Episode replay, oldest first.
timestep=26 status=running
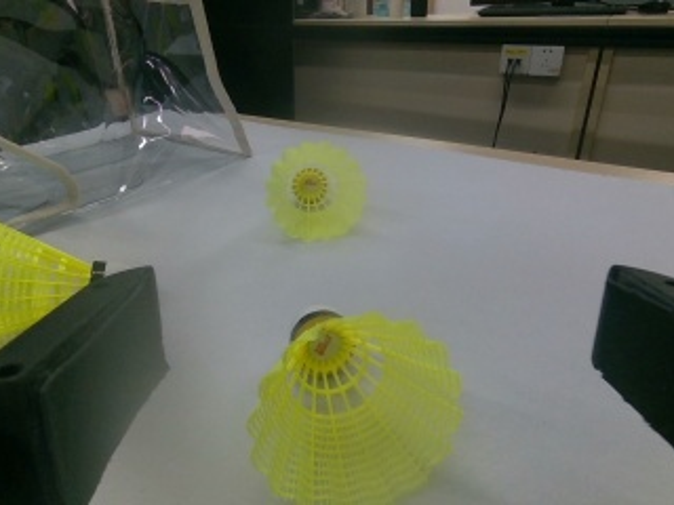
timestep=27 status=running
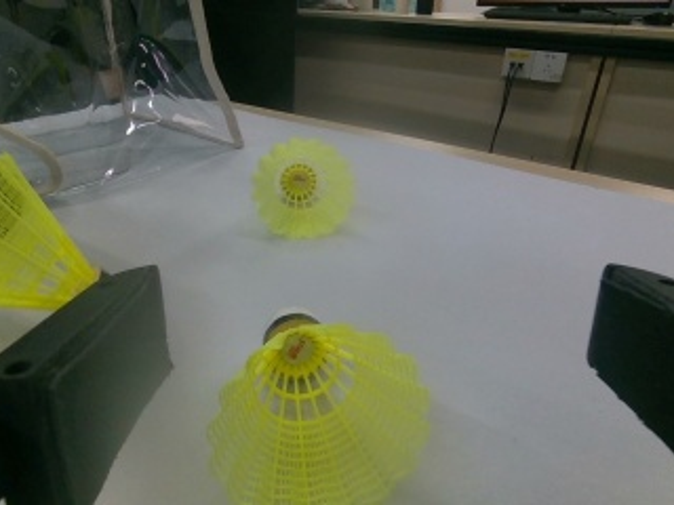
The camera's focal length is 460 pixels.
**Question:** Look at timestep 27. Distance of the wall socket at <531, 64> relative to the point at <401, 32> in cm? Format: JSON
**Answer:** {"result_cm": 42.3}

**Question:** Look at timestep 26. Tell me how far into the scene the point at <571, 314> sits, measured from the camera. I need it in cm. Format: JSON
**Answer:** {"result_cm": 22.6}

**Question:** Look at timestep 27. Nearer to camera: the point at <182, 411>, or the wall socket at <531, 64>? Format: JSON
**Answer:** {"result": "point at <182, 411>"}

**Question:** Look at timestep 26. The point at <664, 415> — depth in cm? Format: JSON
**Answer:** {"result_cm": 7.2}

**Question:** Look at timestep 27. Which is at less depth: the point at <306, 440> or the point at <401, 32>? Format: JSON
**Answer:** {"result": "point at <306, 440>"}

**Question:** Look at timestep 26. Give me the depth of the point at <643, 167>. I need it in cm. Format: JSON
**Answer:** {"result_cm": 126.9}

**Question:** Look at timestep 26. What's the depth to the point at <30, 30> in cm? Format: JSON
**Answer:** {"result_cm": 35.4}

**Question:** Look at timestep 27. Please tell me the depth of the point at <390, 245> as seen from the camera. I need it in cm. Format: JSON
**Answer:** {"result_cm": 29.4}

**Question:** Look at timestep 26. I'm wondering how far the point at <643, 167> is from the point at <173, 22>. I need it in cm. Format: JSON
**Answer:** {"result_cm": 132.5}

